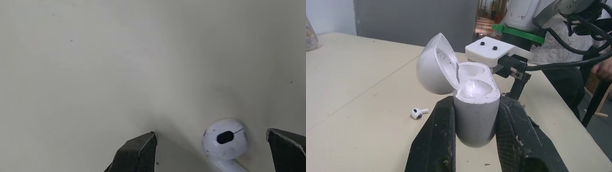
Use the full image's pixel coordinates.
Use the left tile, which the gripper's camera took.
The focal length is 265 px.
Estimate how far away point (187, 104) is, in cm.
10.1
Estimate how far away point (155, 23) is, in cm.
9.2
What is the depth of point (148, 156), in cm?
8.6
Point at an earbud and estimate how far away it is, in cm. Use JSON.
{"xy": [227, 142], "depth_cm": 9.9}
